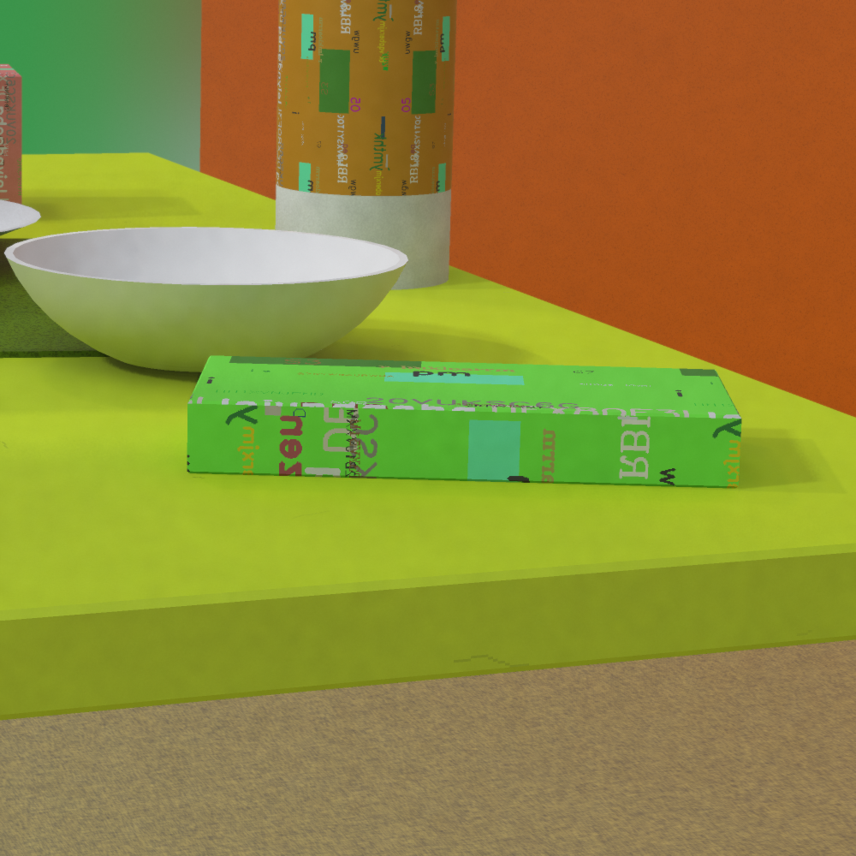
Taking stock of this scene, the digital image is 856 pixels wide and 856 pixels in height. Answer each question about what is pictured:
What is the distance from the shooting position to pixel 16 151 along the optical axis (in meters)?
1.344

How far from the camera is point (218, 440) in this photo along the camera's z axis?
815 millimetres

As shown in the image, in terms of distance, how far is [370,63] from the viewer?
3.773ft

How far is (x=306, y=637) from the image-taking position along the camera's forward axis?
2.286ft

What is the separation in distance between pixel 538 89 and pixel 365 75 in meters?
4.221

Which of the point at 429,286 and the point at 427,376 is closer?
the point at 427,376

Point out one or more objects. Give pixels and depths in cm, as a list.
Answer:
- bowl [205, 310]: 92.5 cm

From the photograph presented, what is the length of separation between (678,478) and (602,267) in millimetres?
4427

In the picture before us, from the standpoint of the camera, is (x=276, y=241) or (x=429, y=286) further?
(x=429, y=286)

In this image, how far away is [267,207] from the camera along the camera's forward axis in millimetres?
1430

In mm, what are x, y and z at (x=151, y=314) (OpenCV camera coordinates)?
(-93, -38, 929)

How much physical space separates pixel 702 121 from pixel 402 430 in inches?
165.35

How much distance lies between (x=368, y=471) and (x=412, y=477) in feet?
0.043

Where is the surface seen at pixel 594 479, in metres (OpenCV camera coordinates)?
(0.049, 0.015, 0.817)

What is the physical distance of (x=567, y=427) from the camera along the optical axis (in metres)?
0.814

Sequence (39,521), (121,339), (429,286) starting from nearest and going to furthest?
(39,521) < (121,339) < (429,286)

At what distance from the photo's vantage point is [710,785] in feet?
9.703

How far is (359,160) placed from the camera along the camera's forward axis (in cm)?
115.8
